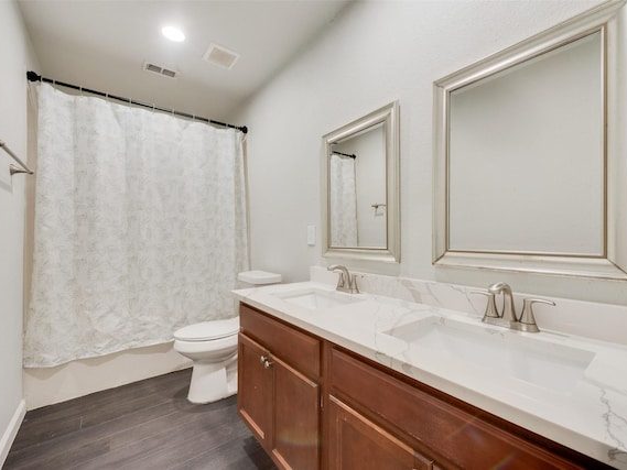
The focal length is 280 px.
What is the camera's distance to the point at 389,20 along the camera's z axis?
4.36 feet

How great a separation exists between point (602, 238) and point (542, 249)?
0.47 feet

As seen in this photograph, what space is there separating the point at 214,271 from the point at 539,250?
7.53 feet

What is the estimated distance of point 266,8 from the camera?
1610 millimetres

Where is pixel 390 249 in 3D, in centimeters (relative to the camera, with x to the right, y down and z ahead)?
(37, 7, 133)

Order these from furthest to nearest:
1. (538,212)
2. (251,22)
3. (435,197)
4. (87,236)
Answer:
(87,236)
(251,22)
(435,197)
(538,212)

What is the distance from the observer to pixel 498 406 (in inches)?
19.0

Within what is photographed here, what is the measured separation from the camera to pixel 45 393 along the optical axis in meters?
1.96

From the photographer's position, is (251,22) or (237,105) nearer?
(251,22)

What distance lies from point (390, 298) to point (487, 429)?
0.77 metres

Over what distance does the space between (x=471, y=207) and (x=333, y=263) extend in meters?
0.86

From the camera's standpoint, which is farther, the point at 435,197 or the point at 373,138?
the point at 373,138

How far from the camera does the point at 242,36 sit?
1.84 m

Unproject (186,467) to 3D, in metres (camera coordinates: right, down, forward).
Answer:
(-0.60, 1.11, 1.36)

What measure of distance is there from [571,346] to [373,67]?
55.1 inches

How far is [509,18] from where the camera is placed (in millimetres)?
941

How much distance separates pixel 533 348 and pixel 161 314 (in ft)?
7.84

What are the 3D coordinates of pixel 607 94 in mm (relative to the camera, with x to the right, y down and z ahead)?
(821, -393, 745)

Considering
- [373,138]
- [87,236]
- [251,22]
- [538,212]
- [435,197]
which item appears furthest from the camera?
[87,236]

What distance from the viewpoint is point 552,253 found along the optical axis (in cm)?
85

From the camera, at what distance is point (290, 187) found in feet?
6.82

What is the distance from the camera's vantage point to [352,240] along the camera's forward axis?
1.58m
